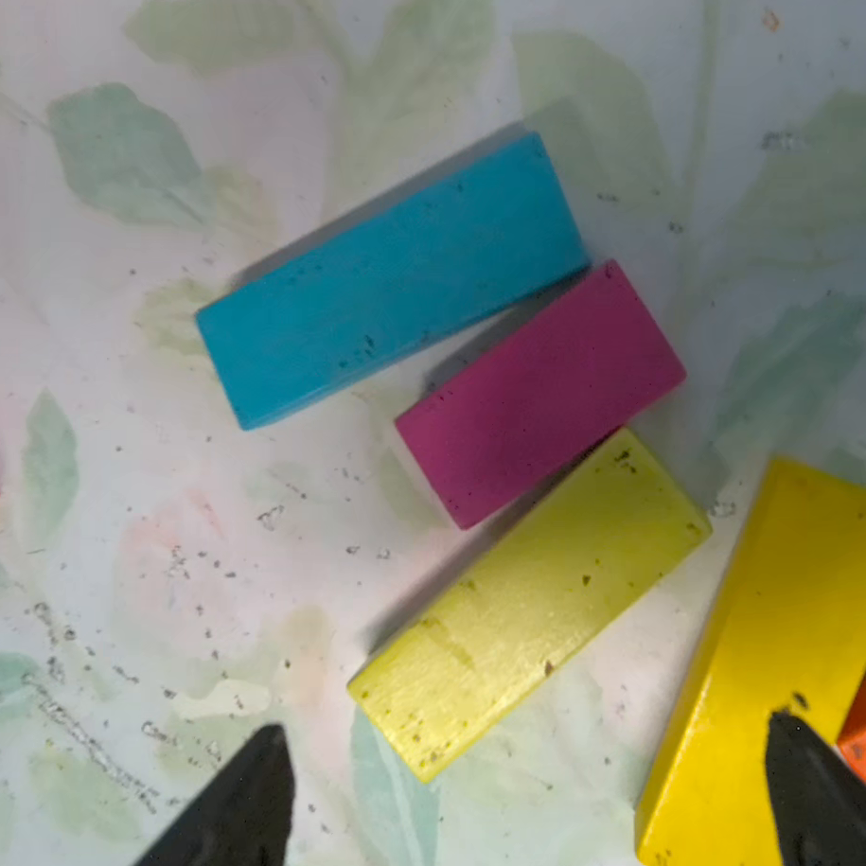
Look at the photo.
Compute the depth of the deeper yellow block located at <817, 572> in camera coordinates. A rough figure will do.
0.13 meters
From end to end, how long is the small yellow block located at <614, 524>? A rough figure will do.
0.09 meters
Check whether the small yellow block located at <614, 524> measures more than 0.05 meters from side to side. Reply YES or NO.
NO
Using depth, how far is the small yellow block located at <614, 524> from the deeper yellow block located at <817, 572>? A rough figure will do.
0.04 meters
